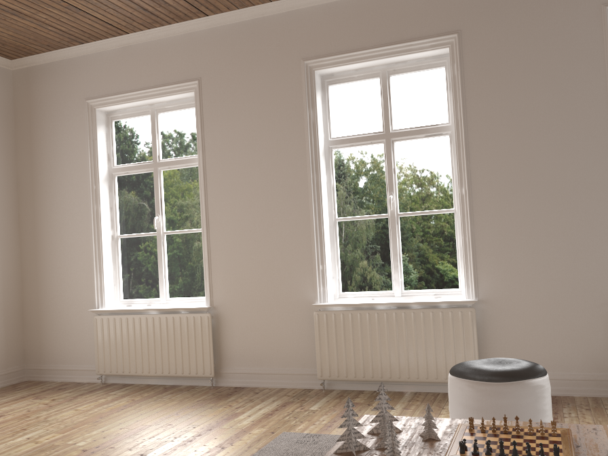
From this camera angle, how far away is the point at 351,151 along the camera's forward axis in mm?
4876

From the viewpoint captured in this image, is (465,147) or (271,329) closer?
(465,147)

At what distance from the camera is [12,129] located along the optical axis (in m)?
5.89

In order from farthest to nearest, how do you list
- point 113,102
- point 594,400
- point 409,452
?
point 113,102
point 594,400
point 409,452

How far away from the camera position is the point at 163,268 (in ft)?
18.0

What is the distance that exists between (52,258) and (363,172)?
10.1ft

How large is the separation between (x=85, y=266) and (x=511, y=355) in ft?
12.4

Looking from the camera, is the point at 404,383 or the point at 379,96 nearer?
the point at 404,383

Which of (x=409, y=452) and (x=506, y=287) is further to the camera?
(x=506, y=287)

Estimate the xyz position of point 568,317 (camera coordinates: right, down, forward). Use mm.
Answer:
(1798, 607, 4072)

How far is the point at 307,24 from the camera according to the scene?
481 cm

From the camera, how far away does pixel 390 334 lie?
14.6ft

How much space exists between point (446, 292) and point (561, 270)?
847 millimetres

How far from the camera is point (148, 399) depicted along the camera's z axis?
15.4 ft

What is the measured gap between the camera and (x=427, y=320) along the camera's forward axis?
4.34 metres

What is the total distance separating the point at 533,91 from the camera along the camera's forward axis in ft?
13.7

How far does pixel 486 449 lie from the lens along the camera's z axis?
2.13 metres

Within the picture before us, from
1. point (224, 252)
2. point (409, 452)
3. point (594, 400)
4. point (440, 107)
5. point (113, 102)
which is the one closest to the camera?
point (409, 452)

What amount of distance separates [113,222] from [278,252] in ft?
5.91

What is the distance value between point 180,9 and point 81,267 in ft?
8.16

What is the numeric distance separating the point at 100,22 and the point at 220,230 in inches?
79.0

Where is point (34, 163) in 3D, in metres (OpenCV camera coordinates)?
(-2.59, -0.62, 5.82)

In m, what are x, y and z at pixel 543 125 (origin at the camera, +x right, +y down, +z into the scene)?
(1.66, -0.70, 4.15)
